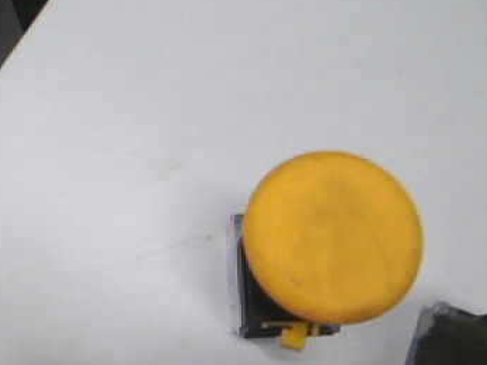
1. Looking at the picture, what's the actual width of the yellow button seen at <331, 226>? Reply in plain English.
Somewhere near 0.038 m.
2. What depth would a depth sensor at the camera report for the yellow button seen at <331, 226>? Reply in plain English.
Around 0.145 m.
